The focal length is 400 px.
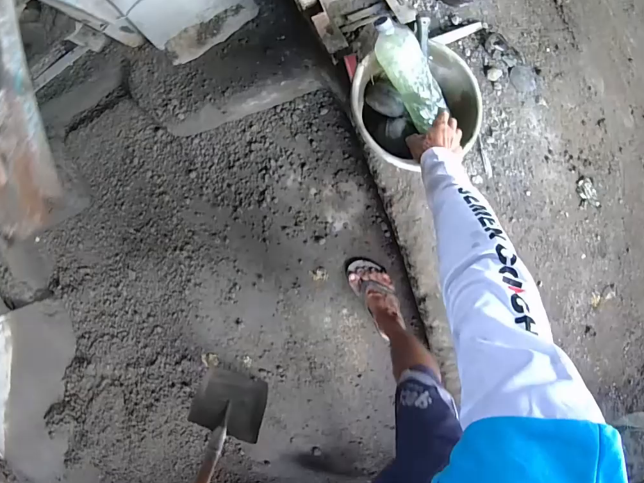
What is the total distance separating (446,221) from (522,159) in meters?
0.60

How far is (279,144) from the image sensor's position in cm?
116.9

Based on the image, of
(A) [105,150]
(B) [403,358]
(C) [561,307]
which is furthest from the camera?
(A) [105,150]

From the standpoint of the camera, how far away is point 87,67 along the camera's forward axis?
38.12 inches

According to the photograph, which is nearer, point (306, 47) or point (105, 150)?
point (306, 47)

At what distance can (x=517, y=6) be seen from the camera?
2.943 feet

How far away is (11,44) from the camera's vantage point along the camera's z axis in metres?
0.38

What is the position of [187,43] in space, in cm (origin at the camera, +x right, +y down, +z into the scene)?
(-36.8, -55.3, 95.5)

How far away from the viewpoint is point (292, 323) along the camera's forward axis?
1237 mm

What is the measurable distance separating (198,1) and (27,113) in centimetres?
66.2

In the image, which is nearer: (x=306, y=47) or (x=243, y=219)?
(x=306, y=47)

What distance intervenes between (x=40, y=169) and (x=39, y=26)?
2.031 feet

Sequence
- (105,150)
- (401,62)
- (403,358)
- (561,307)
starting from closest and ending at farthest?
1. (401,62)
2. (403,358)
3. (561,307)
4. (105,150)

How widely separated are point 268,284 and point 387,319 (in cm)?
39.7

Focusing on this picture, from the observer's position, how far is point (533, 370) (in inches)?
9.57

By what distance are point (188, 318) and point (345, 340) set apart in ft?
1.77

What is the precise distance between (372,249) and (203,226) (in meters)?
0.53

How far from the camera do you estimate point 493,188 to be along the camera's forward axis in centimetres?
93.8

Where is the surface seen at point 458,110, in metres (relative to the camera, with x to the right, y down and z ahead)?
(0.312, -0.289, 0.817)

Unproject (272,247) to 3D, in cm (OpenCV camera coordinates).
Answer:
(-15.2, 1.8, 121.7)

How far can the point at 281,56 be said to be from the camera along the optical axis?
99.9 centimetres

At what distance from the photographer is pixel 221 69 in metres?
1.01

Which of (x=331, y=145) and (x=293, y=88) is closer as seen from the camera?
(x=293, y=88)
